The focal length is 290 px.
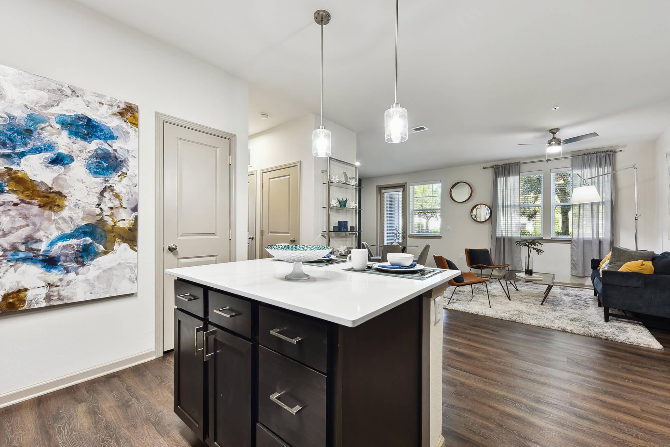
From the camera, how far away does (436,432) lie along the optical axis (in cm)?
142

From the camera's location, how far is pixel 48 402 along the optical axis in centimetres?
198

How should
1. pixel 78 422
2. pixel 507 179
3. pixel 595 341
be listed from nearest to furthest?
pixel 78 422 < pixel 595 341 < pixel 507 179

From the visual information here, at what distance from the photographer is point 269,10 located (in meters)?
2.11

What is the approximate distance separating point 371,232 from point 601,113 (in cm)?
594

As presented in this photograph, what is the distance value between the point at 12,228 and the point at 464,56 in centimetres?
357

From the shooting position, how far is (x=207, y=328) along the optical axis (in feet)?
4.70

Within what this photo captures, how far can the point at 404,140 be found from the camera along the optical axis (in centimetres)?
177

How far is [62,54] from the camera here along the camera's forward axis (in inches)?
82.6

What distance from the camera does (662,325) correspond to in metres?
3.25

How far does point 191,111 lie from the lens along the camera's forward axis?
278 cm

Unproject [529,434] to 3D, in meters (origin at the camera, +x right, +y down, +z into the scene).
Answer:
(1.08, 1.16, 1.61)

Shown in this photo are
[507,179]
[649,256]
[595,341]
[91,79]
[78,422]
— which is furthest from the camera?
[507,179]

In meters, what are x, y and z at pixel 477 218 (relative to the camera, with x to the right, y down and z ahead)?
(3.40, -0.12, 6.82)

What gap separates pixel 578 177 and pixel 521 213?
1181 millimetres

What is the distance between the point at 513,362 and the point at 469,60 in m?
2.69

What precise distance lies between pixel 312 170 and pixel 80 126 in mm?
2381

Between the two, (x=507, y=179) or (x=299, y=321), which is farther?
(x=507, y=179)

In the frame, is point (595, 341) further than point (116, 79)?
Yes

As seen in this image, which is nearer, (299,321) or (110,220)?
(299,321)

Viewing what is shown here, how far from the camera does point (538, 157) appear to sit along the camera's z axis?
602cm

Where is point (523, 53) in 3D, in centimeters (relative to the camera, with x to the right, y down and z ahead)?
(165, -149, 246)

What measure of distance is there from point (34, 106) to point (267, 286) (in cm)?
207
